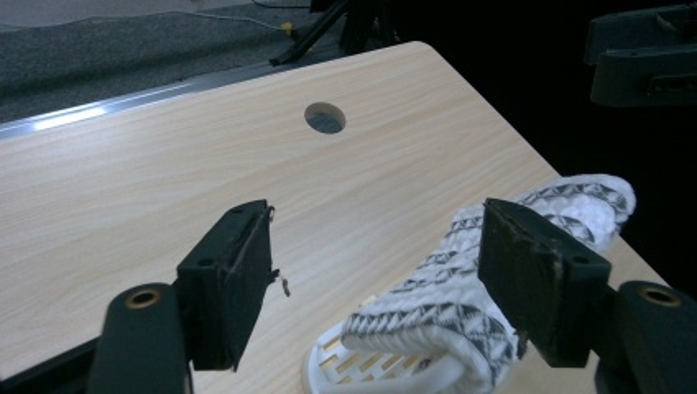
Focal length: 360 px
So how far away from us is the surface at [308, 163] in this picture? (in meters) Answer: Approximately 0.374 meters.
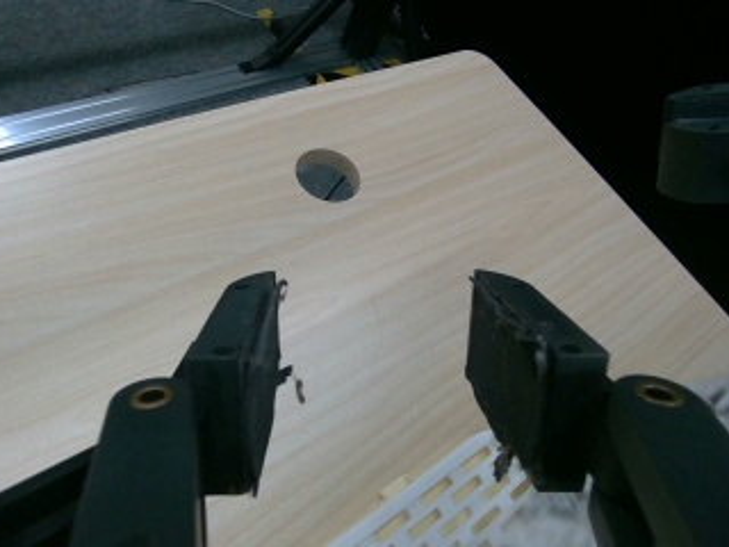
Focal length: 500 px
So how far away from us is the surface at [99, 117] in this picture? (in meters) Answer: Approximately 1.044 meters.
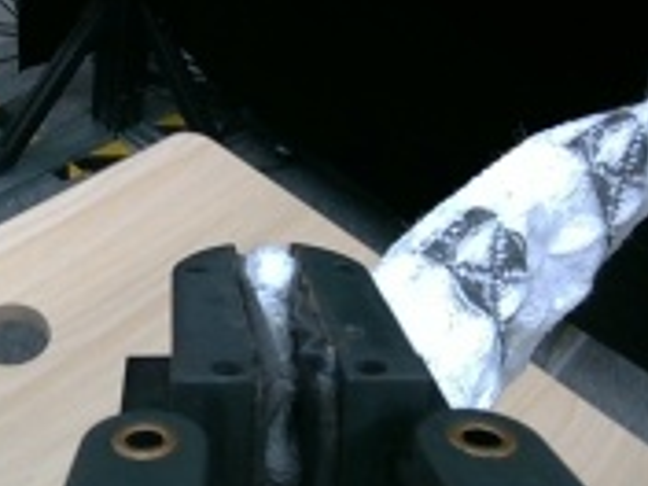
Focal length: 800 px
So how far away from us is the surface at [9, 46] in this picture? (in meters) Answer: Approximately 1.735 meters.
